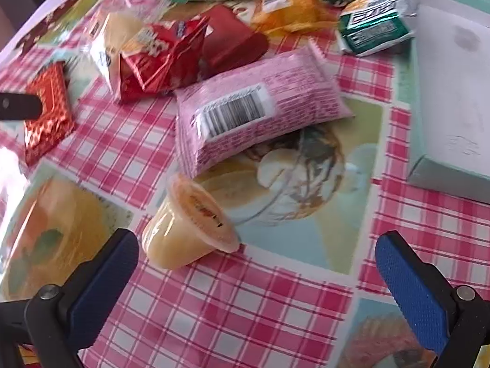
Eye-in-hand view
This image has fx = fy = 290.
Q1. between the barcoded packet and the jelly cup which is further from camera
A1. barcoded packet

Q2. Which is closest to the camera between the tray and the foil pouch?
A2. tray

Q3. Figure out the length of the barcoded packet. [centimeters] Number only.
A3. 10.1

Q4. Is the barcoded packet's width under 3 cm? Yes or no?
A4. No

